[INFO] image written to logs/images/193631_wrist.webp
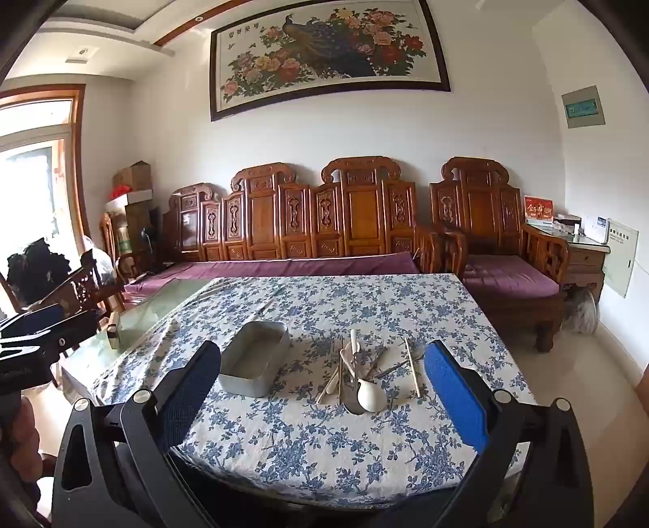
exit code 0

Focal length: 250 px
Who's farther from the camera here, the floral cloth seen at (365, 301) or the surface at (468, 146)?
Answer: surface at (468, 146)
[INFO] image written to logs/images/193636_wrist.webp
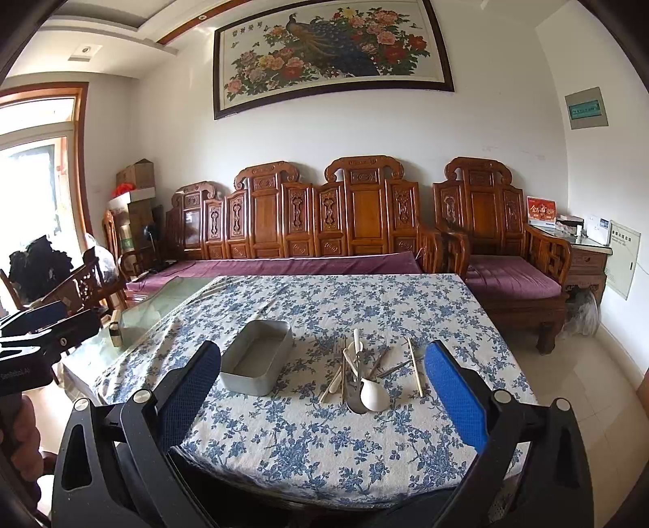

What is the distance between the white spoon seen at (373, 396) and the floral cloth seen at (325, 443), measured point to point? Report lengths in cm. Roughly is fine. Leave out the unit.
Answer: 12
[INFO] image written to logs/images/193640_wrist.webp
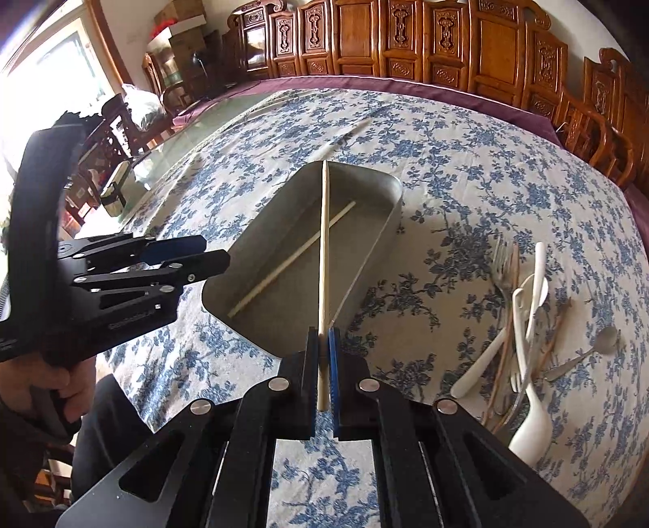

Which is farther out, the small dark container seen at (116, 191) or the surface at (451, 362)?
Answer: small dark container seen at (116, 191)
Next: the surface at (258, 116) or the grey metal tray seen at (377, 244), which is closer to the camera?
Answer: grey metal tray seen at (377, 244)
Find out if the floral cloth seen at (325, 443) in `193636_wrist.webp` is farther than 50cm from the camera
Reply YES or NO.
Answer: NO
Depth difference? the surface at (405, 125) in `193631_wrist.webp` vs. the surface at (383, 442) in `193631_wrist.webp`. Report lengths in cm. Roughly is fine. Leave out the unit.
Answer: 106
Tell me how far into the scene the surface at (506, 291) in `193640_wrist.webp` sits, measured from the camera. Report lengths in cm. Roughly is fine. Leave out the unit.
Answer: 21
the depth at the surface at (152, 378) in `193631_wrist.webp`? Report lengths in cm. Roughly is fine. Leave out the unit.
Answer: 48
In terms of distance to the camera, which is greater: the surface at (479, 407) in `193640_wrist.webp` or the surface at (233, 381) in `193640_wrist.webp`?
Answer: surface at (233, 381) in `193640_wrist.webp`
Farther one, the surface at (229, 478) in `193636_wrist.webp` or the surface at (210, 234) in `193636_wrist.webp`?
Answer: surface at (210, 234) in `193636_wrist.webp`
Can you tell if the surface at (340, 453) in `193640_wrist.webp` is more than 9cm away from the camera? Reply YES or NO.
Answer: YES
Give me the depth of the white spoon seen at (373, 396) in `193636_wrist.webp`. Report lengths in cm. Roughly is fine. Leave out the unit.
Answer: 41
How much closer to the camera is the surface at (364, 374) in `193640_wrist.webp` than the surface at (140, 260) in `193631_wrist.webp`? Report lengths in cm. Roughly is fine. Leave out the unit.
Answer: 156
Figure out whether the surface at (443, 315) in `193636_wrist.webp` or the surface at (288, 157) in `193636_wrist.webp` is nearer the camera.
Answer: surface at (443, 315) in `193636_wrist.webp`
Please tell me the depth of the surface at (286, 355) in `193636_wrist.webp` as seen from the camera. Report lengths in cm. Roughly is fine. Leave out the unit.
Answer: 55
